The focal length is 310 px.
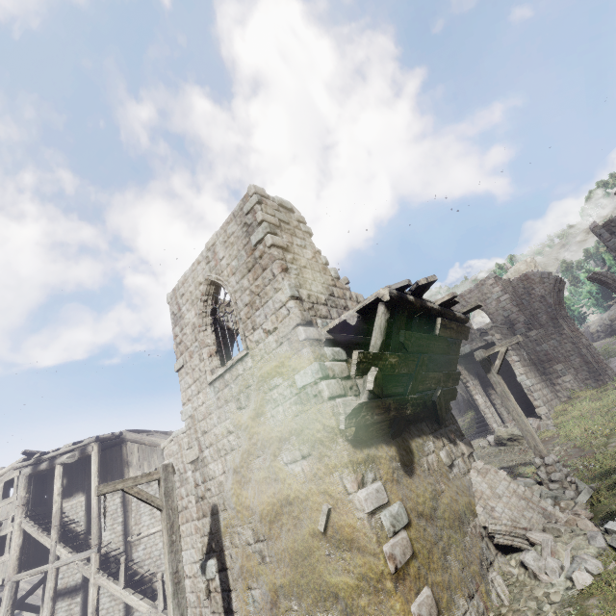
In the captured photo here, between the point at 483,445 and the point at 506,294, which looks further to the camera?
the point at 506,294

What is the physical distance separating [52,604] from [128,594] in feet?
13.4

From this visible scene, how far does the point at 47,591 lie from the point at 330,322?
20055 millimetres

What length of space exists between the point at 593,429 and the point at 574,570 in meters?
10.7

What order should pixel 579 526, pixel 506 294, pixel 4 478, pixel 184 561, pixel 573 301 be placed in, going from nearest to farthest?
pixel 579 526, pixel 184 561, pixel 4 478, pixel 506 294, pixel 573 301

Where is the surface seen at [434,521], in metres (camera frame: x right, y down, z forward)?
(2.65, 4.46, 6.44)

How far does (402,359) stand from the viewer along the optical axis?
7.00 m

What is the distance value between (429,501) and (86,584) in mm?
20817

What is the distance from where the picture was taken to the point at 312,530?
6.03 metres

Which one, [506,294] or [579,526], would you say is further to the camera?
[506,294]

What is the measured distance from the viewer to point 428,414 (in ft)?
28.3

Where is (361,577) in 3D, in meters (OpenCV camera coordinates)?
(0.90, 4.55, 5.21)

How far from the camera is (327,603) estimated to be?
5.59 m

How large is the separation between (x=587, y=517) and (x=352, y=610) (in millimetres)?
6511

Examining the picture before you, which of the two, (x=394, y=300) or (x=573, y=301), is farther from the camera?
(x=573, y=301)

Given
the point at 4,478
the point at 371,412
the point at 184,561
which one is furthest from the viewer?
the point at 4,478

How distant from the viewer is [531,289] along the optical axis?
2428 centimetres

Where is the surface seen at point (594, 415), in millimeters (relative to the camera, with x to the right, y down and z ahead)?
(14584, 5466, 15688)

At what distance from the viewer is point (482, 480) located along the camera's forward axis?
8461 millimetres

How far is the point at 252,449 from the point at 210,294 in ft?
16.8

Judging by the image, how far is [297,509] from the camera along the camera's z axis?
6.34 metres

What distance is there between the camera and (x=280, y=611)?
248 inches

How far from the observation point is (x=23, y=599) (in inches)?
690
